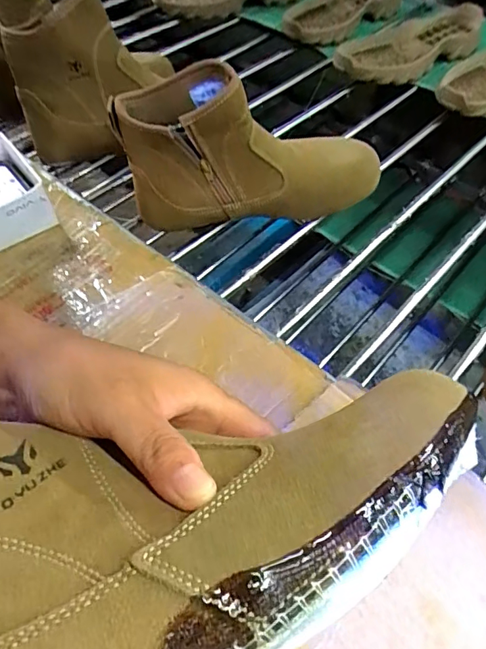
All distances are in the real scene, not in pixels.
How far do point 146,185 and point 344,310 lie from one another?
0.665m

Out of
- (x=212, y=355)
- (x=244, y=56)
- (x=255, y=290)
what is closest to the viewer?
(x=212, y=355)

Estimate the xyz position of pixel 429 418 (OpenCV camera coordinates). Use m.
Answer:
(0.073, 0.037, 0.188)

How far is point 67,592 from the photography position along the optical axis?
0.491 ft

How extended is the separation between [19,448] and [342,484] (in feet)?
0.413

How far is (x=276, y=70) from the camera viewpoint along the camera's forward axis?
770 mm

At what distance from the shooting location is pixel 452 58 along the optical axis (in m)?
0.755

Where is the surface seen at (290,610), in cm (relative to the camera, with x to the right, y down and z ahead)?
(1.4, 8.7, 14.7)

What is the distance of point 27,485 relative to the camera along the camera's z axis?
0.603 ft

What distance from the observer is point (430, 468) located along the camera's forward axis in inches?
6.66

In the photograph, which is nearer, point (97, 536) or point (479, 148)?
point (97, 536)

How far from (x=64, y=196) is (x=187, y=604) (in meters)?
0.449

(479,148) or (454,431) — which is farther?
(479,148)

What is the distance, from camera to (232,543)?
153 millimetres

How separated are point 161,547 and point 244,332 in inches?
9.78

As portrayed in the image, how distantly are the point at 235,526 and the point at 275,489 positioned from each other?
19mm

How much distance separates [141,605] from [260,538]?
4.0cm

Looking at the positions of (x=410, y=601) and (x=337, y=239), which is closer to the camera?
(x=410, y=601)

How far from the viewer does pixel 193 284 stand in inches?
16.73

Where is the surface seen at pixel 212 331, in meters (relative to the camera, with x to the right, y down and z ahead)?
(-0.025, 0.006, 0.392)

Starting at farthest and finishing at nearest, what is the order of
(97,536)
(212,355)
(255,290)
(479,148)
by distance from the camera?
(255,290) > (479,148) > (212,355) > (97,536)

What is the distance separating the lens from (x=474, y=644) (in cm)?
26.5

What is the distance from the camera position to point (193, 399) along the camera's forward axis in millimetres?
225
